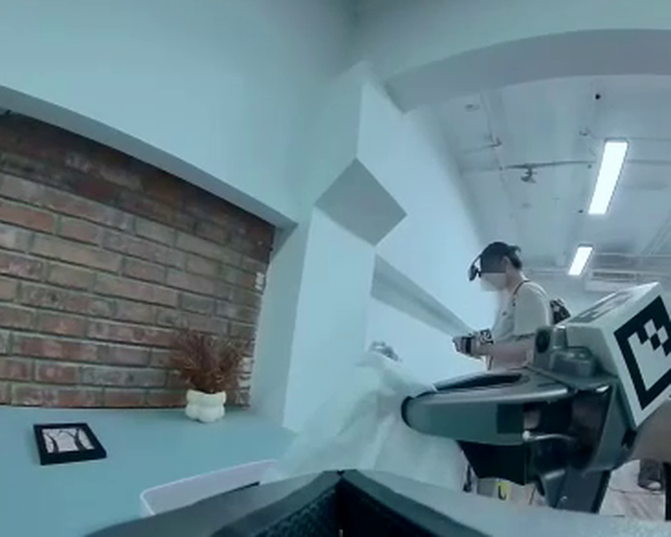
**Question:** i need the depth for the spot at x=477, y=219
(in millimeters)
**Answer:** 3487 millimeters

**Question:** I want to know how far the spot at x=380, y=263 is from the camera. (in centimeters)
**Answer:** 146.1 centimeters

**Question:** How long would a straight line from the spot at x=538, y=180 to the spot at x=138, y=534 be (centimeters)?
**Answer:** 367.6 centimeters

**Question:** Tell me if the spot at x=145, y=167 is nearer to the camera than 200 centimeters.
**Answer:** Yes

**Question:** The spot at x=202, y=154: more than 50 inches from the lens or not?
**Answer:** No

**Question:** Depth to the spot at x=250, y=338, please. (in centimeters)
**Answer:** 93.3 centimeters

